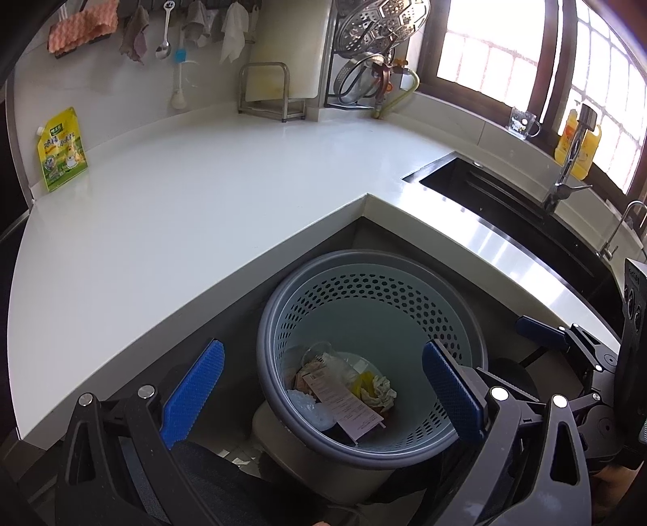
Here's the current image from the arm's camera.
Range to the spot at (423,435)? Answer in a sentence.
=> The estimated depth of the spot at (423,435) from the camera is 8.5 inches.
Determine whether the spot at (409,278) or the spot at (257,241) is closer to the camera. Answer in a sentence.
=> Between the spot at (409,278) and the spot at (257,241), the one more in the foreground is the spot at (257,241).
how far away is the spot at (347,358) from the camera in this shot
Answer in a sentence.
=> The image puts the spot at (347,358) at a depth of 18.6 inches.
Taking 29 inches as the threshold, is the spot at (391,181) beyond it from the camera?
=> no
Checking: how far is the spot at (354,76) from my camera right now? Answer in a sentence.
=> The z-distance from the camera to the spot at (354,76) is 18.9 inches.
